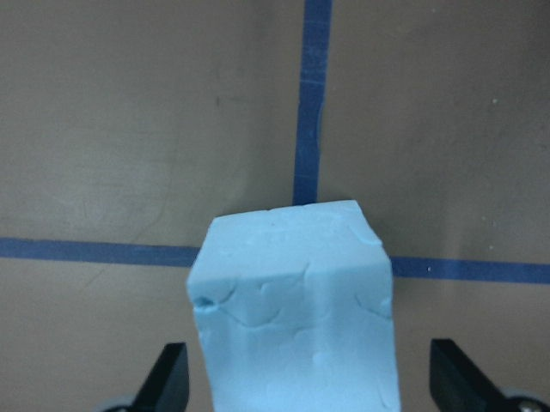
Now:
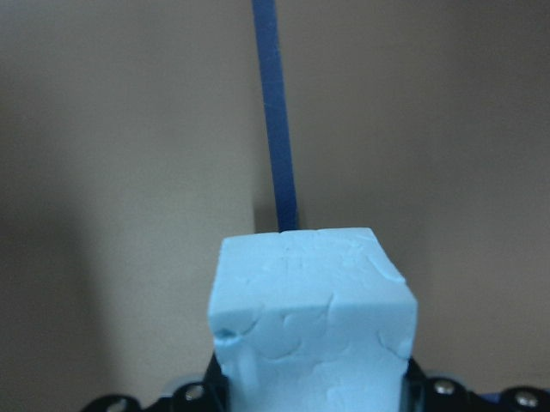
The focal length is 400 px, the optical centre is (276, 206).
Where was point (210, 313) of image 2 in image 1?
moved
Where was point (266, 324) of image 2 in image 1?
moved
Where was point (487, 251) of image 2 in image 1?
out of view
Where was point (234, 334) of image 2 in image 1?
moved
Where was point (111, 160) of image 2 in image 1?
out of view
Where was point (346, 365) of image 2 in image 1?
moved
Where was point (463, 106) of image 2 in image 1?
out of view
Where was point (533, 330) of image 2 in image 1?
[0, 164]
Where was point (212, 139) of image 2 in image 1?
out of view
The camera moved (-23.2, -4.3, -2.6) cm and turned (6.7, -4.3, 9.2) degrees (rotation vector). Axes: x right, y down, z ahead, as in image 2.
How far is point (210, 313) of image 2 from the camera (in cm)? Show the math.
Match in image 1: it moved, so can't triangulate
Estimated depth ~ 11.0 cm
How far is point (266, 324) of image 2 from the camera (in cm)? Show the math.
Match in image 1: it moved, so can't triangulate
Estimated depth ~ 10.9 cm
